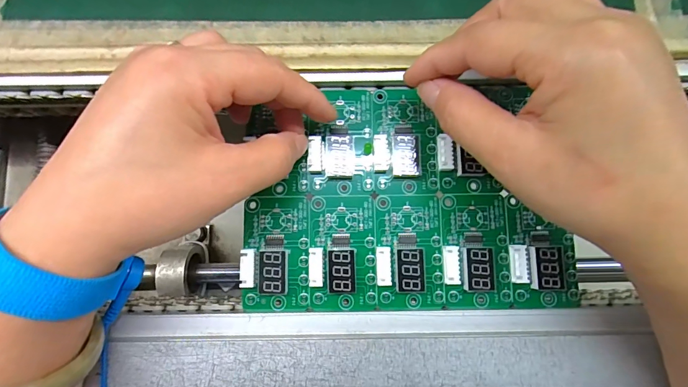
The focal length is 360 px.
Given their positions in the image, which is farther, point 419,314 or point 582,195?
point 419,314

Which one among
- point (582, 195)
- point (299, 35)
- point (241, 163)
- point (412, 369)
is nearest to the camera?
point (582, 195)

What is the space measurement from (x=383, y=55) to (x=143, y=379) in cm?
21.0

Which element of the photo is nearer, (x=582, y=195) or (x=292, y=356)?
(x=582, y=195)

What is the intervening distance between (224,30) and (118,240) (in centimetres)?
12.8

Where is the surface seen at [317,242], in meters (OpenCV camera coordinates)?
(-0.015, 0.027, 0.199)

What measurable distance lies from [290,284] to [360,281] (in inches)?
1.50

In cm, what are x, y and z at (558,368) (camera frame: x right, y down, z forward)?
(10.7, 8.8, 18.0)

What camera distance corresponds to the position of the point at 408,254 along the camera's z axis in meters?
0.192

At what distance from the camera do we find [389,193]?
20.3 centimetres

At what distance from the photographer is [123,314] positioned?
19.5 cm

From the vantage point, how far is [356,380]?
0.179 metres

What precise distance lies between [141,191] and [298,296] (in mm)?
100

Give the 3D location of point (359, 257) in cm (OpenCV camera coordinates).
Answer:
(0.8, 3.5, 19.9)

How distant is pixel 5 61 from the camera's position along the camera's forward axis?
7.92 inches

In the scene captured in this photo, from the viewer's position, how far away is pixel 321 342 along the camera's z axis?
18.2 centimetres

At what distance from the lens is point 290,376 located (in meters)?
0.180

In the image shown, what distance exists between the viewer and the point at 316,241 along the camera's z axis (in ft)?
0.655

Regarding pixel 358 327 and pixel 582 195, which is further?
pixel 358 327

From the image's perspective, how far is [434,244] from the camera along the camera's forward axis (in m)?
0.200

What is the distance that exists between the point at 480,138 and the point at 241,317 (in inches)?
5.78

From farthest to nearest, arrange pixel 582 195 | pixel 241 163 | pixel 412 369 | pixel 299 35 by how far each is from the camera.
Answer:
1. pixel 299 35
2. pixel 412 369
3. pixel 241 163
4. pixel 582 195

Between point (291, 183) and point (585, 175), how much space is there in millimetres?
138
